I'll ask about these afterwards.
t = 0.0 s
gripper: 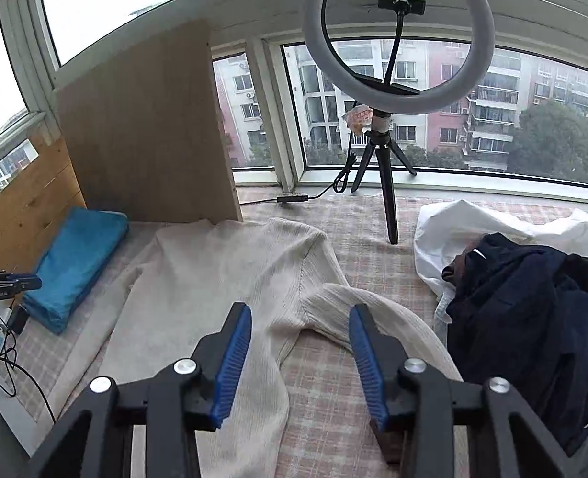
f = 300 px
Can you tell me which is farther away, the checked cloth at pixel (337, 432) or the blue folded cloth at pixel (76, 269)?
The blue folded cloth.
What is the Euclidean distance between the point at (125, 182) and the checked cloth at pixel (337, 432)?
About 67.2 cm.
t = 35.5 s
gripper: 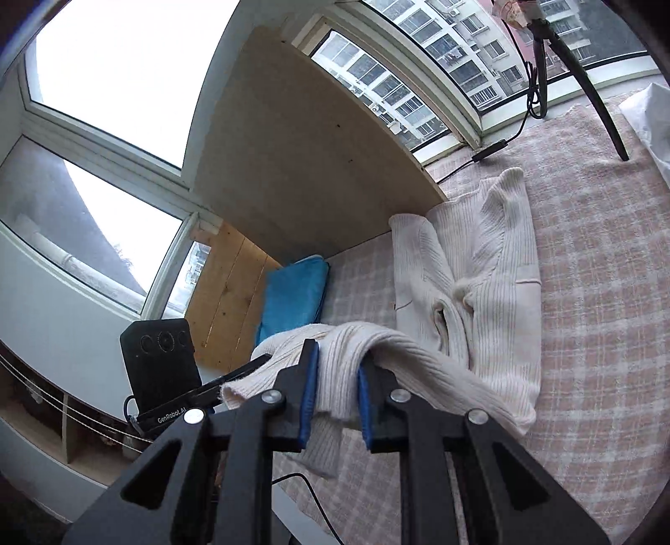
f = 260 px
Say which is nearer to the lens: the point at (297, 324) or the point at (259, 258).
The point at (297, 324).
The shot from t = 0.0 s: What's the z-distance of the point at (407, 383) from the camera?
About 7.3 cm.
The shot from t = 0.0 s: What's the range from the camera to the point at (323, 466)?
About 26.9 cm.
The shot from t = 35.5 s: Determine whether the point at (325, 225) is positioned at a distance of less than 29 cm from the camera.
No.
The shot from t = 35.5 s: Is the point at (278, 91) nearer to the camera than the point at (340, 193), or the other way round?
The point at (278, 91).
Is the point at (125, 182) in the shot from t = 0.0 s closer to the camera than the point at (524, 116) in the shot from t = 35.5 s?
No.
